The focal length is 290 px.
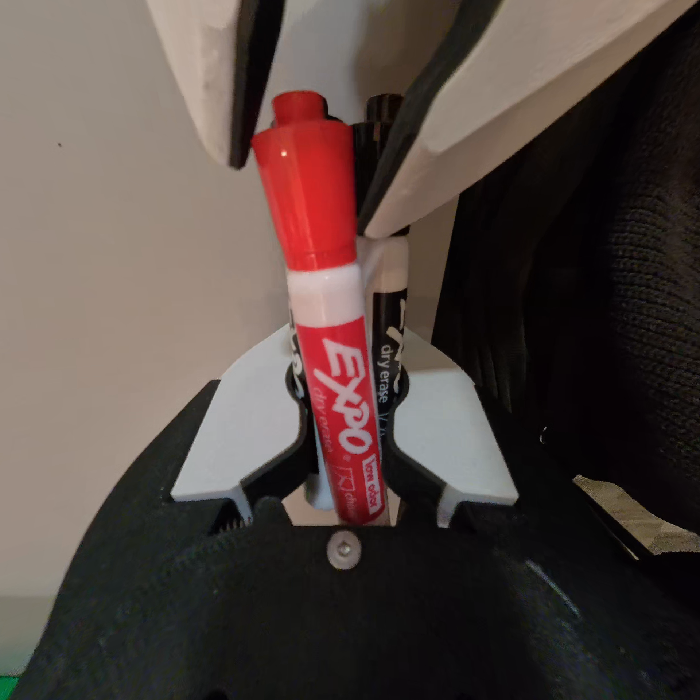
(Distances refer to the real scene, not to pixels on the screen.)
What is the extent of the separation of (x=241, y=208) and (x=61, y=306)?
0.096 m

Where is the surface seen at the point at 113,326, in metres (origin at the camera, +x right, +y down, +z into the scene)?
(-0.115, -0.011, 0.143)

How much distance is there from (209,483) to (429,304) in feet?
0.425

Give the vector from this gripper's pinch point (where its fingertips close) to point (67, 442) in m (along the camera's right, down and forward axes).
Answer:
(-0.153, 0.059, 0.016)

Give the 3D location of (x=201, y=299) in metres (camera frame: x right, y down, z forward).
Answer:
(-0.072, -0.024, 0.144)

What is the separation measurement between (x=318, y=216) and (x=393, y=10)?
12.5cm

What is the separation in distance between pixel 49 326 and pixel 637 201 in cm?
29.6

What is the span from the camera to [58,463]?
164mm

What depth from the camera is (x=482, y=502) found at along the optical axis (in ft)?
0.202

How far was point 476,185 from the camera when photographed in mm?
211

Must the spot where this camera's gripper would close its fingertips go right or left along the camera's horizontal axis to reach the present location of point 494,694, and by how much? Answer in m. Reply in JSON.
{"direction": "right", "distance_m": 0.020}

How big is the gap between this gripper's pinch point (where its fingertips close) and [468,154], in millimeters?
104

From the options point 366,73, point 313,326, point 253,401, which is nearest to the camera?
point 313,326

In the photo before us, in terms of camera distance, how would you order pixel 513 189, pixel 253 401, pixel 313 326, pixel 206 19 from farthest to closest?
pixel 513 189
pixel 253 401
pixel 313 326
pixel 206 19

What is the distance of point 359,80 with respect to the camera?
121mm

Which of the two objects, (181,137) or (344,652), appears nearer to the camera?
(344,652)

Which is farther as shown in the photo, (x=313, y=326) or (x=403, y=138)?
(x=313, y=326)

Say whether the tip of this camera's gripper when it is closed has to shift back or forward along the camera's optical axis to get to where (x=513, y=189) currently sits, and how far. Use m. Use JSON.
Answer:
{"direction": "forward", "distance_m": 0.054}

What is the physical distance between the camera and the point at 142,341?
0.483ft

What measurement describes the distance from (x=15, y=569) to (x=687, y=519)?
39.2cm

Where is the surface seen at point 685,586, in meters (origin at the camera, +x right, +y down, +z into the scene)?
(0.202, 0.142, 0.177)

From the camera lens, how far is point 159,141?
4.74 inches

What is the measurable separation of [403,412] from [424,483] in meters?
0.020

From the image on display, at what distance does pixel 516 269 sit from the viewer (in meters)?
0.211

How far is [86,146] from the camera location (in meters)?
0.118

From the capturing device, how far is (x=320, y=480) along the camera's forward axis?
9.8cm
